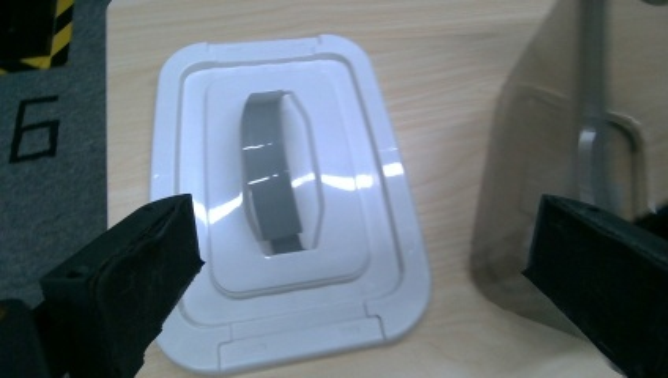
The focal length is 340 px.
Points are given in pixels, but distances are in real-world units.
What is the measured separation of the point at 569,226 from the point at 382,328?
0.470 ft

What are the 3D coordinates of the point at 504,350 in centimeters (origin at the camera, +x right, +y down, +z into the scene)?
(10.5, 9.9, 20.8)

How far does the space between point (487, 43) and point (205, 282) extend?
31.3cm

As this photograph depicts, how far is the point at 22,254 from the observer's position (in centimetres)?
80.1

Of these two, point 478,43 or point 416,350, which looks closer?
point 416,350

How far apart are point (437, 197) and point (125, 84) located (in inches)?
10.08

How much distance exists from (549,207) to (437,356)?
0.154 meters

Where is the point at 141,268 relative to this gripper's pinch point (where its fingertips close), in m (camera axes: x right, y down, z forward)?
(-0.048, 0.008, -0.046)

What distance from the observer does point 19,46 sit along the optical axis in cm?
105.1

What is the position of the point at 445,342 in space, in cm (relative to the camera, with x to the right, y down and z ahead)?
(6.8, 9.4, 20.8)

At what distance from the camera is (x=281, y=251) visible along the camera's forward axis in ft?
0.694

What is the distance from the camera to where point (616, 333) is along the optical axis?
68 mm

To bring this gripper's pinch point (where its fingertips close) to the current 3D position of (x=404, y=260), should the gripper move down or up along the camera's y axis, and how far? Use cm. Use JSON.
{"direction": "down", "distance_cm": 3.8}

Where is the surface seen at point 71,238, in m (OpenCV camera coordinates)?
(-0.637, 0.120, 0.824)

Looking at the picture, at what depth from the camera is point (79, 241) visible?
2.695 feet

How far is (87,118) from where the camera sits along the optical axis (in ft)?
3.166

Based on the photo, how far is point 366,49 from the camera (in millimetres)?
301

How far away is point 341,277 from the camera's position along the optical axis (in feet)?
0.692

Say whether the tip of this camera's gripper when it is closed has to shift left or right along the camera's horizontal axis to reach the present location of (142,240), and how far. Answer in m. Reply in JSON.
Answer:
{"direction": "left", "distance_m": 0.049}

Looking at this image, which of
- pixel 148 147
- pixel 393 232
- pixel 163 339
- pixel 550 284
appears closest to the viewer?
pixel 550 284

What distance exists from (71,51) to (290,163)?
3.970ft

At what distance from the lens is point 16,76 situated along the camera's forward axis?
100.7 cm

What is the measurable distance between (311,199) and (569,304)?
0.559ft

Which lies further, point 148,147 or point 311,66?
point 311,66

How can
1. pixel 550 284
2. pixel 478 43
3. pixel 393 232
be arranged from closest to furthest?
pixel 550 284
pixel 393 232
pixel 478 43

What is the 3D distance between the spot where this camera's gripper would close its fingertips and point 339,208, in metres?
0.117

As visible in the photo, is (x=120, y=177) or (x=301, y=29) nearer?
(x=120, y=177)
